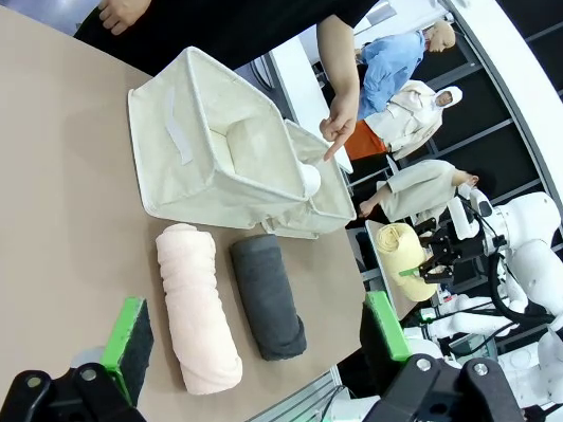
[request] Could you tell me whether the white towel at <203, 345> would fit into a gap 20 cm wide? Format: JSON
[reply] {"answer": true}
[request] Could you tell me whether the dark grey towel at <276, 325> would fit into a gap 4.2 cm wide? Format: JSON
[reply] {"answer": false}
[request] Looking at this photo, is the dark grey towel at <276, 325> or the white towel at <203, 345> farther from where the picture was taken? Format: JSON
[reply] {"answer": "dark grey towel"}
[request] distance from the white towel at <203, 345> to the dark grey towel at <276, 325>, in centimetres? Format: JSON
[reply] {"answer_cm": 17.7}
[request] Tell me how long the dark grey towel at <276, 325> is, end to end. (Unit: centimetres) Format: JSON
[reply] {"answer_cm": 19.6}
